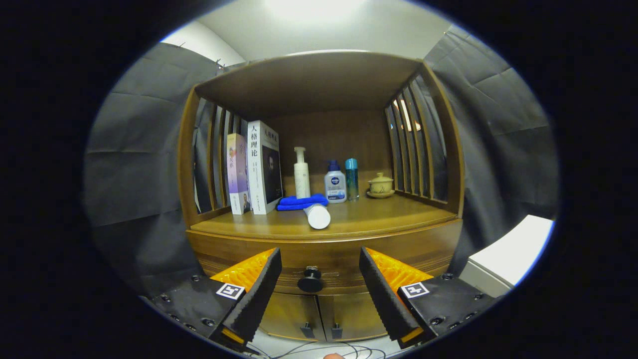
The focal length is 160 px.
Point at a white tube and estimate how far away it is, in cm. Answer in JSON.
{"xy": [317, 215], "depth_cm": 25.0}
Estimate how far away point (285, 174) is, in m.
0.584
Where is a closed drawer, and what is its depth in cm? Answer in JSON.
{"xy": [324, 259], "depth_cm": 22.2}
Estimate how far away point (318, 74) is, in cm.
30.8
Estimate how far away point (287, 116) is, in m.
0.577
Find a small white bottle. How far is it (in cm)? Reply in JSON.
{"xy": [336, 183], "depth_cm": 46.3}
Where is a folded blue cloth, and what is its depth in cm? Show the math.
Pixel: (300, 201)
Edges: (278, 204), (327, 200)
Size in pixels = √((327 − 278)² + (204 − 200)²) = 49 px
Physical size ≈ 13.0 cm
Depth = focal length × physical size ÷ size in pixels = 160 × 13.0 ÷ 49 = 42.4 cm
